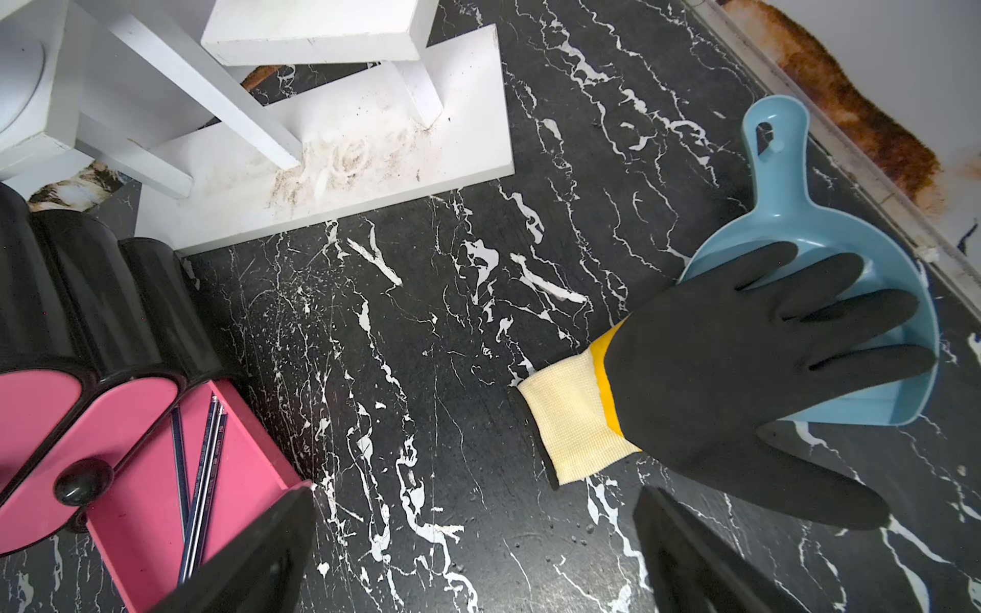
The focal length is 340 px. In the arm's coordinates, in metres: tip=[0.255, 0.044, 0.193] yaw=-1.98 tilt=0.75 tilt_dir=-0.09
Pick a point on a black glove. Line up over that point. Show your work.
Black glove: pixel (744, 383)
Spot straight below the gripper: (540, 440)
Offset right in the picture ≈ 0.130 m
Offset up in the picture ≈ 0.038 m
Picture right, in the arm's axes = (cos(yaw), sin(yaw)) = (cos(-1.98), sin(-1.98)) = (-0.398, -0.917)
Picture up, in the arm's axes = (-sin(yaw), cos(yaw)) = (0.917, -0.398)
Move = offset right · picture right + offset up · picture up = 0.130 · (-0.398, -0.917) + 0.038 · (0.917, -0.398) = (-0.017, -0.134) m
New position = tip + move = (0.255, 0.044) + (-0.017, -0.134) = (0.238, -0.090) m
Length of the move = √((-0.017)² + (-0.134)²) = 0.135 m
Lined up to begin with (within 0.02 m)? 0.135 ≥ 0.02, so no
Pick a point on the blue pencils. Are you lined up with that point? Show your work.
Blue pencils: pixel (204, 478)
Spot straight below the gripper: (540, 440)
Offset right in the picture ≈ -0.312 m
Offset up in the picture ≈ -0.043 m
Picture right, in the arm's axes = (cos(yaw), sin(yaw)) = (cos(-1.98), sin(-1.98)) = (-0.398, -0.917)
Picture up, in the arm's axes = (-sin(yaw), cos(yaw)) = (0.917, -0.398)
Move = offset right · picture right + offset up · picture up = -0.312 · (-0.398, -0.917) + (-0.043) · (0.917, -0.398) = (0.085, 0.303) m
New position = tip + move = (0.255, 0.044) + (0.085, 0.303) = (0.340, 0.347) m
Length of the move = √(0.085² + 0.303²) = 0.315 m
Lined up (within 0.02 m)? 0.315 ≥ 0.02, so no
